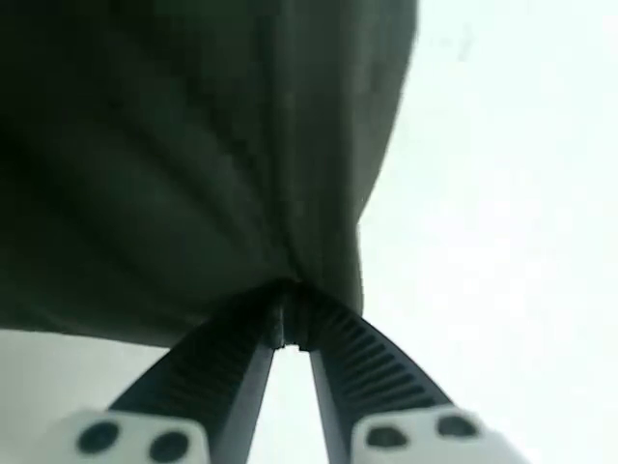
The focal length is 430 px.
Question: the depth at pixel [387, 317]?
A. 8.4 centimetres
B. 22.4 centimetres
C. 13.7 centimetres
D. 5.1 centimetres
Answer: C. 13.7 centimetres

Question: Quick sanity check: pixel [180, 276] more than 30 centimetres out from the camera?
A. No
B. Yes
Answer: A. No

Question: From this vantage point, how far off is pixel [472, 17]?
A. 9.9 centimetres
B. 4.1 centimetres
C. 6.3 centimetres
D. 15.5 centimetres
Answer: A. 9.9 centimetres

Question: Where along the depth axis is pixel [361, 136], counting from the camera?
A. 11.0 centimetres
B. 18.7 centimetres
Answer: A. 11.0 centimetres

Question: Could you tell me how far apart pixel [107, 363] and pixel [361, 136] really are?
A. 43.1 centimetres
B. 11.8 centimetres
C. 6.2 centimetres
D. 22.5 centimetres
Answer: B. 11.8 centimetres

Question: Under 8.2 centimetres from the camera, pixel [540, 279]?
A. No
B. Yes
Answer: A. No

